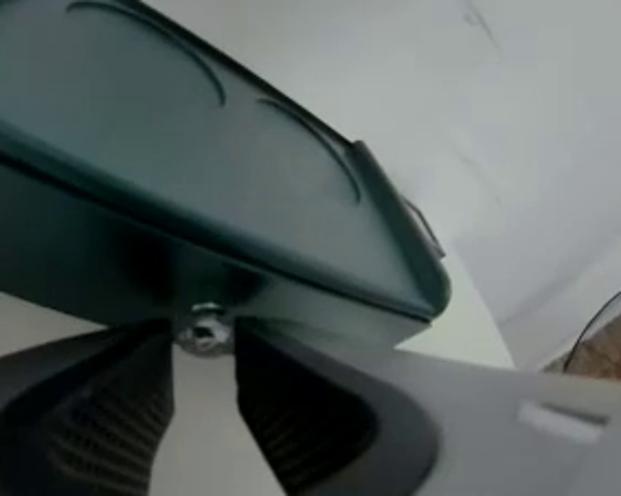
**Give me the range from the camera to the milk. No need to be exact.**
I can't spot any milk.

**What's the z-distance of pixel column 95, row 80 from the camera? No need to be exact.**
8 centimetres from the camera.

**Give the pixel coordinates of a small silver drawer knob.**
column 202, row 328

